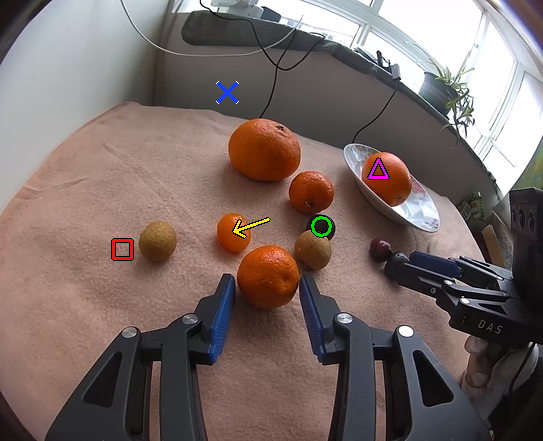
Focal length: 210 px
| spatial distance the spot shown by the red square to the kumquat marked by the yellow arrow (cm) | 8.1 |
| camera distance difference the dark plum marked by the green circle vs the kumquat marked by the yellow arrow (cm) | 2.7 |
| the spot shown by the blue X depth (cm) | 37.5 |
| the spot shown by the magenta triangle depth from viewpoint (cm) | 21.0 |
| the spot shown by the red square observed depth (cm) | 11.6 |
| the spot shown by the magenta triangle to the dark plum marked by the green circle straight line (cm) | 11.6 |
